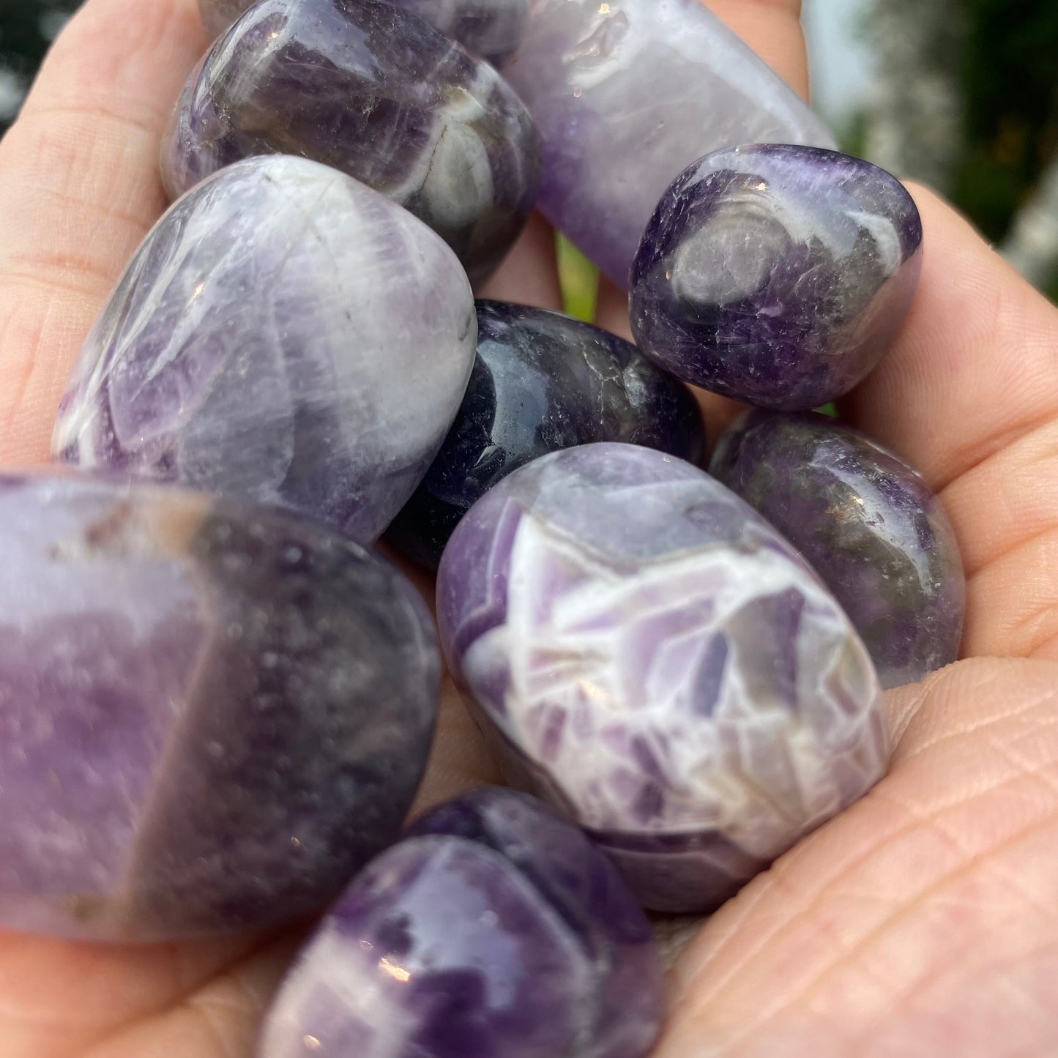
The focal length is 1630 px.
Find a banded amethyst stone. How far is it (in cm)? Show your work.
Location: (659, 667)
Edges: (497, 485), (805, 832)
Size in pixels = √((805 - 497)² + (832 - 485)²) = 464 px
Physical size ≈ 2.6 cm
Depth = focal length × physical size / size in pixels = 1630 × 2.6 / 464 = 9.1 cm
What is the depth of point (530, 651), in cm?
9.2
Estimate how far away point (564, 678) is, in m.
0.09
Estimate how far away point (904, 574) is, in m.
0.11
